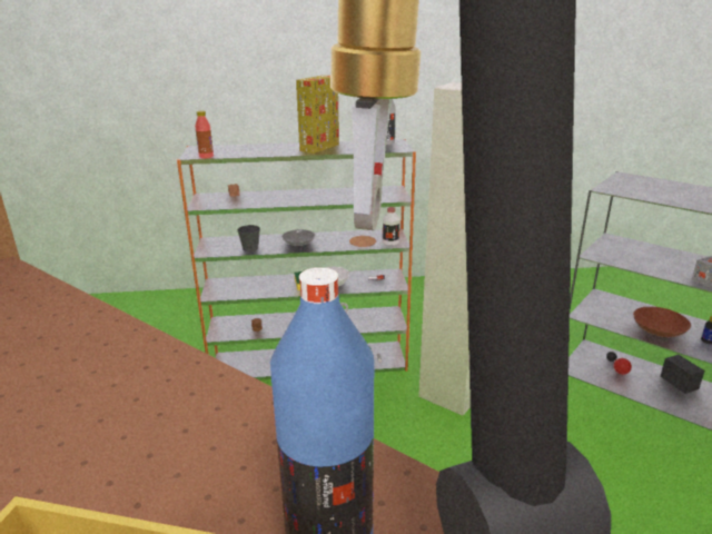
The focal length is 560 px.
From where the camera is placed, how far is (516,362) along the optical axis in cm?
33.5

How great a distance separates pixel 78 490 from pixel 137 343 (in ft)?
1.010

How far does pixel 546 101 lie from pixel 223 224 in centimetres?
267.5

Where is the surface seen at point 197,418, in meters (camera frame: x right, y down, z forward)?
(-0.213, 0.204, 0.756)

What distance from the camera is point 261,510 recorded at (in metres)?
0.621

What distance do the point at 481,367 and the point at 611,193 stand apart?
180.2 centimetres

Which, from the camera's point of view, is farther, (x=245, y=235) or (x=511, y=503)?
(x=245, y=235)

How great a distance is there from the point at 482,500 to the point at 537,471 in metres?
0.039

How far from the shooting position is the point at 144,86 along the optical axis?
253.7cm

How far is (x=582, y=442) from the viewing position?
1.936 m

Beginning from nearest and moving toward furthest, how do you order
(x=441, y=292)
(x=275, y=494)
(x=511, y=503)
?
(x=511, y=503) → (x=275, y=494) → (x=441, y=292)

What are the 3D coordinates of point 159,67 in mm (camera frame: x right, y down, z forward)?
(-875, -890, 2510)

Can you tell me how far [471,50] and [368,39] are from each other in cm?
19.5

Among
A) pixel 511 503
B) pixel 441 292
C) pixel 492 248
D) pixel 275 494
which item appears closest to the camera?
pixel 492 248

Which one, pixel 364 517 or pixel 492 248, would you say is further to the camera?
pixel 364 517

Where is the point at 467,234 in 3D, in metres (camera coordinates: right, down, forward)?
(0.068, -0.020, 0.345)

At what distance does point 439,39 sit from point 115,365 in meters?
2.216

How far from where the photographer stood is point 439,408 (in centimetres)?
209.9

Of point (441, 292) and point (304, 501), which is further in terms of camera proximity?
point (441, 292)

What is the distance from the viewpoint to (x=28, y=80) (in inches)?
97.67

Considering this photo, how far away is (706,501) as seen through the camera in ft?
5.599

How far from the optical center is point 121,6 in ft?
7.850

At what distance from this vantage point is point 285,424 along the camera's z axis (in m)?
0.467
